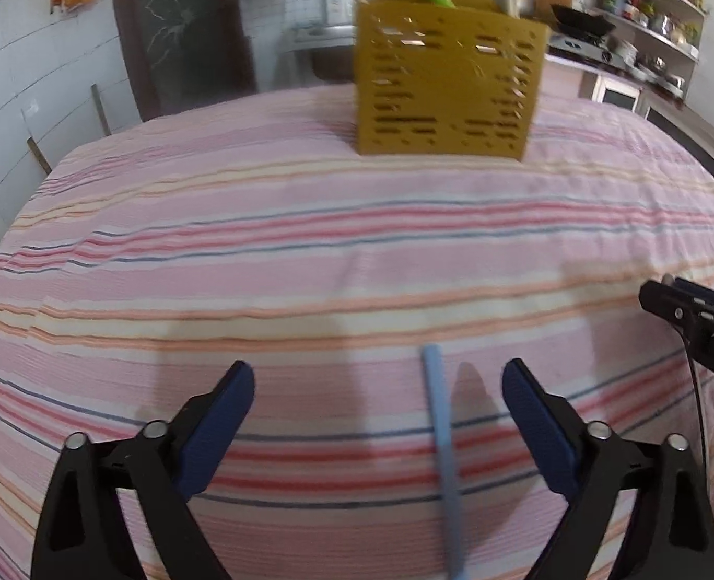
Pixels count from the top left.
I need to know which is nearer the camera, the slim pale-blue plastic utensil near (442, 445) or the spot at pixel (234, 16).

the slim pale-blue plastic utensil near (442, 445)

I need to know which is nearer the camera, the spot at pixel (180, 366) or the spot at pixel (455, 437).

the spot at pixel (455, 437)

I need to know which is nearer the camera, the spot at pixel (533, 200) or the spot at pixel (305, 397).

the spot at pixel (305, 397)

